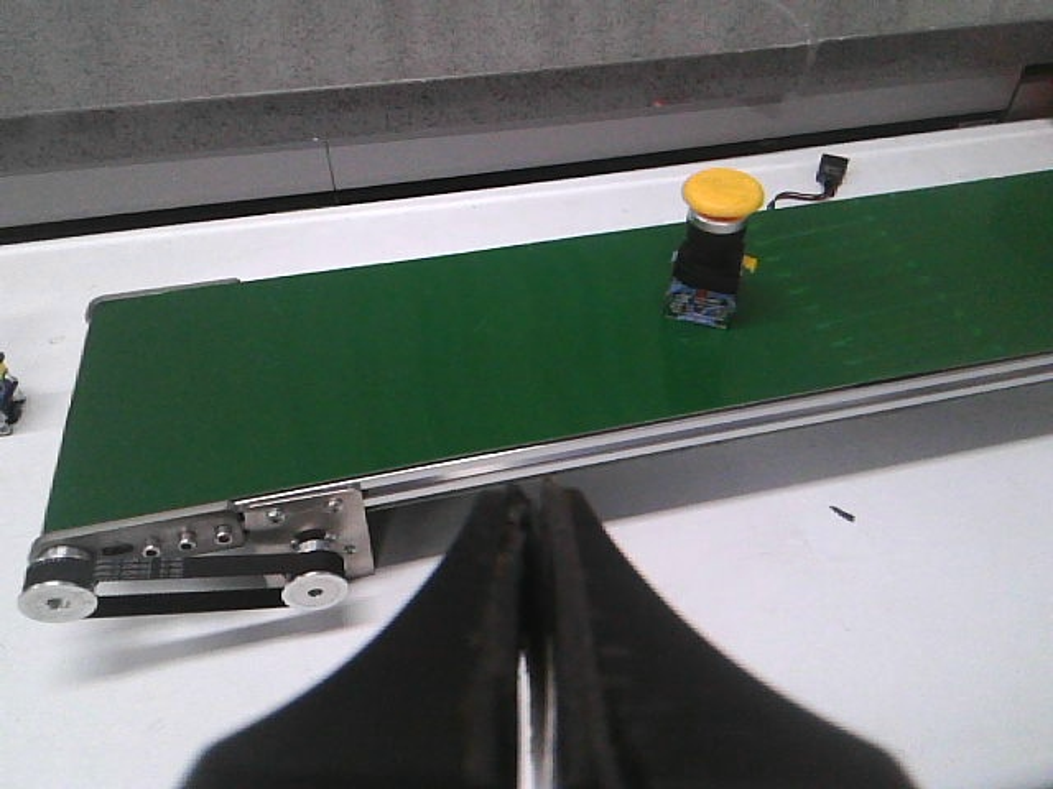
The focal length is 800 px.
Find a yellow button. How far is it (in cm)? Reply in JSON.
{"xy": [721, 193], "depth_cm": 37.6}
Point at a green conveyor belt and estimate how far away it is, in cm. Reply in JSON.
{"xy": [221, 393], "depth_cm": 38.6}
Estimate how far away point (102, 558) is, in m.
0.325
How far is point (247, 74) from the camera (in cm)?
56.6
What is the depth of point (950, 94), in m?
0.696
